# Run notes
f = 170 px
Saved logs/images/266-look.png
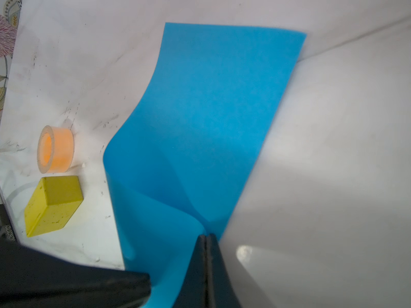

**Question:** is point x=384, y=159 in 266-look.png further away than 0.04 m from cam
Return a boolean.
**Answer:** True

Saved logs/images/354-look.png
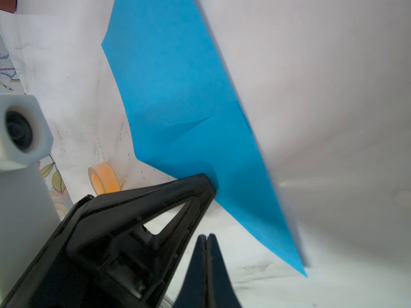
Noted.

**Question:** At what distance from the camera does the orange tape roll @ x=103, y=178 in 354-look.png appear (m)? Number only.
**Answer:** 0.223

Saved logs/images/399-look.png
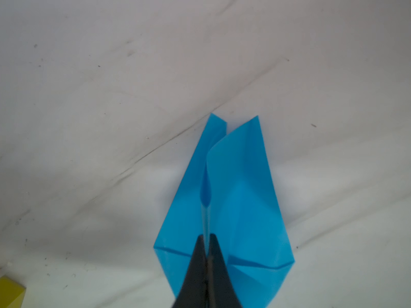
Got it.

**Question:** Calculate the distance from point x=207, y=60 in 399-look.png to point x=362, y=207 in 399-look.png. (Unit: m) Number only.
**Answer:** 0.155

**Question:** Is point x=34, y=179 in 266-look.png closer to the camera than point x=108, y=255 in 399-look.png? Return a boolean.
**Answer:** False

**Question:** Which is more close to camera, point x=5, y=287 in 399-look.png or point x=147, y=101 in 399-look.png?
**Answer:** point x=147, y=101 in 399-look.png

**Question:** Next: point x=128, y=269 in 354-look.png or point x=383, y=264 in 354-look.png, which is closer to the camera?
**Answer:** point x=383, y=264 in 354-look.png

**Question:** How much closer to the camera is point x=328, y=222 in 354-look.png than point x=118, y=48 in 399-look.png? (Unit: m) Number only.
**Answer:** 0.041

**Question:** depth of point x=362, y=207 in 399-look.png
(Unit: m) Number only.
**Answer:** 0.132

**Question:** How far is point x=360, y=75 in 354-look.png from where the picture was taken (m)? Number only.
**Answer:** 0.059

